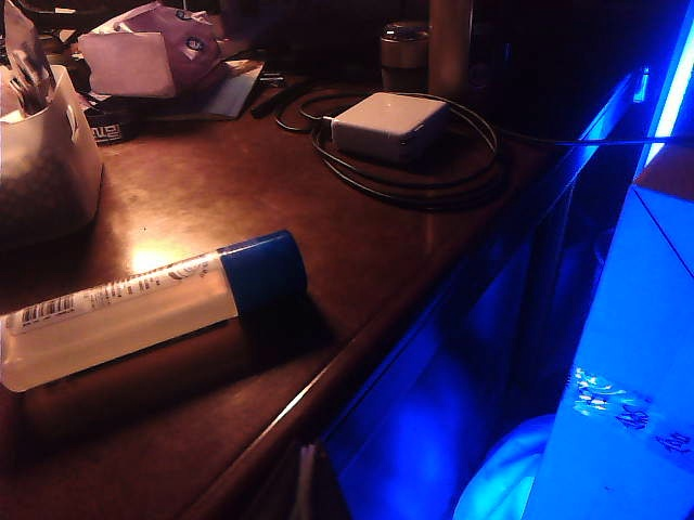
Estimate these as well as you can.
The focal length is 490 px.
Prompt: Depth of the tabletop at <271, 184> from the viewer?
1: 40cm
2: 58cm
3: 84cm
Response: 1

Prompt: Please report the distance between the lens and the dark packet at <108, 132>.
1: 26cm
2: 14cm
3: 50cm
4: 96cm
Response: 3

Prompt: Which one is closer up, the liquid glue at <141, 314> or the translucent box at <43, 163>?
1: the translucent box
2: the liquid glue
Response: 2

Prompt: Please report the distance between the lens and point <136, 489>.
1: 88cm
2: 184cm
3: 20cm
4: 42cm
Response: 3

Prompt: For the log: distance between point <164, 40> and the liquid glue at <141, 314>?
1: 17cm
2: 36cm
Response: 2

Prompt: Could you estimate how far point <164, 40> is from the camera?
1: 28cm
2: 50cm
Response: 2

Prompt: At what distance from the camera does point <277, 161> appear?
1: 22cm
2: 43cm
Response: 2

